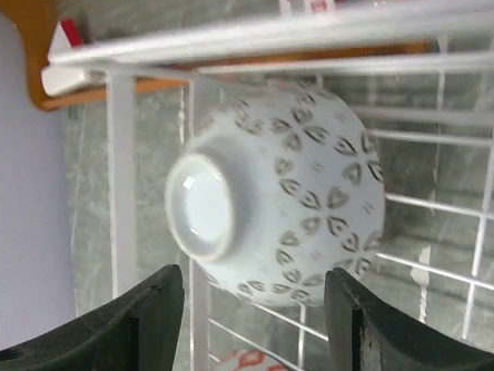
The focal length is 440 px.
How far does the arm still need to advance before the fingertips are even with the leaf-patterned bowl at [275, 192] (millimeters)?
41 mm.
